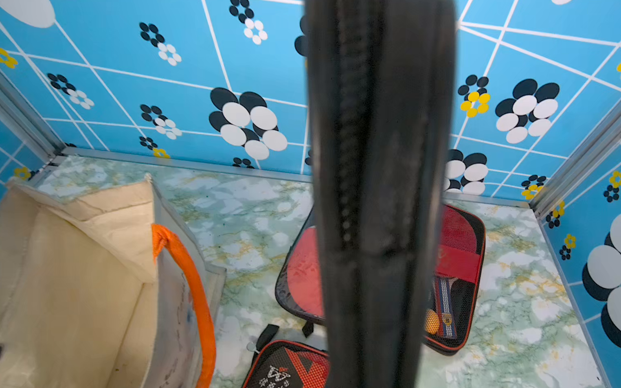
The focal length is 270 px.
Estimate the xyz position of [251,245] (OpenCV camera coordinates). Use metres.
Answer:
(-0.112, 0.097, 0.579)

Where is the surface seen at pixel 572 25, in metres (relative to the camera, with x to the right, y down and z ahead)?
(0.400, -0.242, 0.352)

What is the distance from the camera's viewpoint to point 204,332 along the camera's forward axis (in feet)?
1.097

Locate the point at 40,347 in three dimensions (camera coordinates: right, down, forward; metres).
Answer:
(-0.278, 0.150, 0.343)

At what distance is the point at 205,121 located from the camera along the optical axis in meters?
0.618

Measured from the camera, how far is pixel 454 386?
41.5cm

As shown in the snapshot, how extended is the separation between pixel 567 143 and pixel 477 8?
14.08 inches

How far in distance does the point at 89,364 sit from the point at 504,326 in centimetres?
64.3

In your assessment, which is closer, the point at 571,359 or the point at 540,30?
the point at 540,30

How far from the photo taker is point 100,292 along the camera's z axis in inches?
16.81

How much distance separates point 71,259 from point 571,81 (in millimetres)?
786

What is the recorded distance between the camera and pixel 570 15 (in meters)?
0.345

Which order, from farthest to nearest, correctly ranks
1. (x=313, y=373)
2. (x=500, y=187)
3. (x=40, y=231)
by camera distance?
(x=500, y=187)
(x=40, y=231)
(x=313, y=373)

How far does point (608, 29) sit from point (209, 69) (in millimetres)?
662

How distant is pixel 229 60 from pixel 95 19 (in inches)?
8.23

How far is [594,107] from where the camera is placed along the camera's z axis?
1.414 ft

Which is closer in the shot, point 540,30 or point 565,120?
point 540,30

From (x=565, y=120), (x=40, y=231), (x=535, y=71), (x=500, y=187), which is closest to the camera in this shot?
(x=40, y=231)

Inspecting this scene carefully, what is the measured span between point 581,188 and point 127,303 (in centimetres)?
89.3

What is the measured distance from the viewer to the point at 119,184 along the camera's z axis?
2.187 ft

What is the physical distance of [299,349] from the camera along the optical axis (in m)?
0.434

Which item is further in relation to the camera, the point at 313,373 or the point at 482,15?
the point at 482,15

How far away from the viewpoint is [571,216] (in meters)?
0.535
